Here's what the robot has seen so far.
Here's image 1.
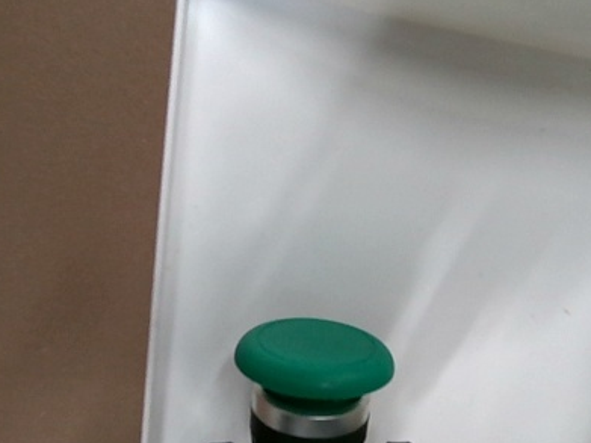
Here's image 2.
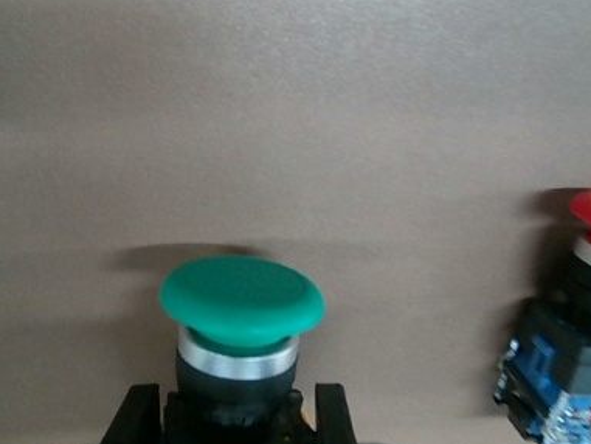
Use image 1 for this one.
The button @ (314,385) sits 4.9 inches from the camera.
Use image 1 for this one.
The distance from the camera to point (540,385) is 7.5 inches.
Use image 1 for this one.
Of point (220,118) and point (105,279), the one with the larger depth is point (105,279).
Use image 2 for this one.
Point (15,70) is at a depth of 5.4 inches.
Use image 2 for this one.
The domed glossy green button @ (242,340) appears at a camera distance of 5.0 inches.
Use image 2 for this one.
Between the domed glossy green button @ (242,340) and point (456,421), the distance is 4.1 inches.
